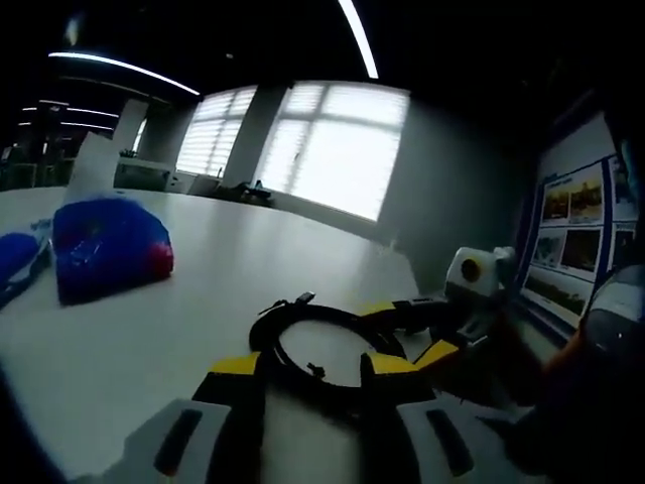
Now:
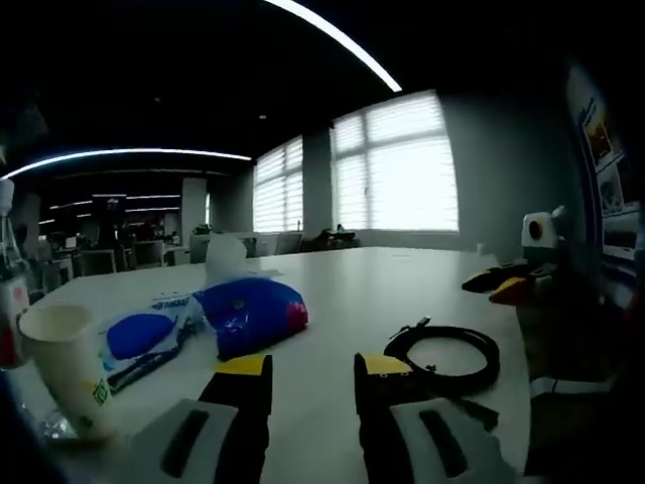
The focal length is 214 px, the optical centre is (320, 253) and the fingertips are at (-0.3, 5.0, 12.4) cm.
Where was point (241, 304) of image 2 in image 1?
[95, 230]
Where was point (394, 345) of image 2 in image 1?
[263, 325]
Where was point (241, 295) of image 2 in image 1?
[99, 219]
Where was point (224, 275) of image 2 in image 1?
[89, 191]
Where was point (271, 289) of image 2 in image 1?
[136, 219]
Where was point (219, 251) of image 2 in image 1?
[93, 160]
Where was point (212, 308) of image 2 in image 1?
[62, 229]
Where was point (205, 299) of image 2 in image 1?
[59, 217]
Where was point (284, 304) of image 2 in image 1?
[148, 240]
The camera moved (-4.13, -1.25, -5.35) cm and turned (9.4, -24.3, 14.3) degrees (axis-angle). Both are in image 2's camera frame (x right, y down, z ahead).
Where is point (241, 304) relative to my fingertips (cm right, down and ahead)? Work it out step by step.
In image 1: (95, 230)
Lens distortion: too large to triangulate
Depth by eye ≈ 23.3 cm
Right of the camera ≈ -9.2 cm
Down from the camera ≈ 6.0 cm
Offset = (right, down, depth) - fingertips = (-9.2, 6.0, 23.3) - (-0.3, 5.0, 12.4) = (-8.9, 1.0, 10.9) cm
Would closing now pinch that exact spot? no
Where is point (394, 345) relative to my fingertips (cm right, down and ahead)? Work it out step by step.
In image 1: (263, 325)
Lens distortion: too large to triangulate
Depth by eye ≈ 20.5 cm
Right of the camera ≈ 8.0 cm
Down from the camera ≈ 9.9 cm
Offset = (right, down, depth) - fingertips = (8.0, 9.9, 20.5) - (-0.3, 5.0, 12.4) = (8.3, 4.9, 8.1) cm
Would closing now pinch that exact spot? no
